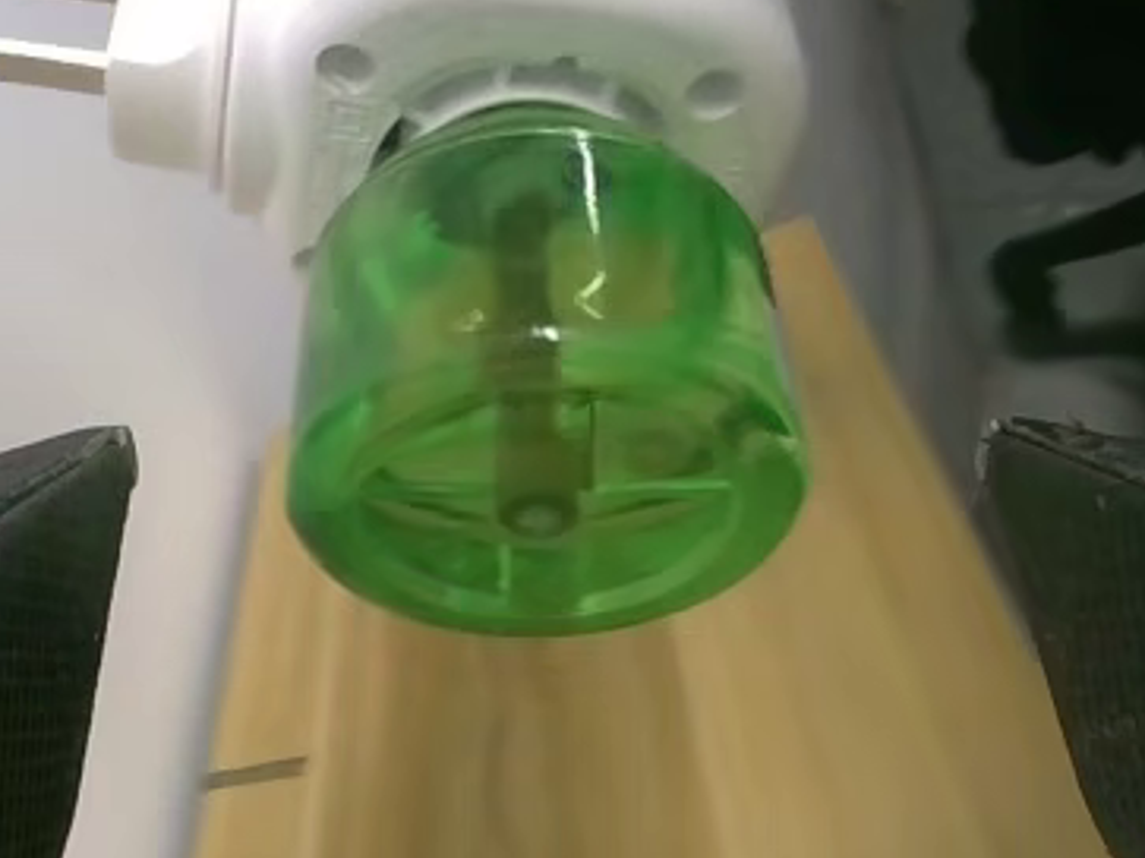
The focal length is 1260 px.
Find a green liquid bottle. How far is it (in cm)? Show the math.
Pixel: (547, 440)
Edge pixels: (304, 369), (783, 369)
Size in the image = 783 - 304 = 479 px
True size ~ 3.8 cm
Depth = focal length * true size / size in the image = 1260 * 3.8 / 479 = 10.0 cm
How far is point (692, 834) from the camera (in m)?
0.364
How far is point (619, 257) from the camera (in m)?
0.097
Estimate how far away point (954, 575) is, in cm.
39.0
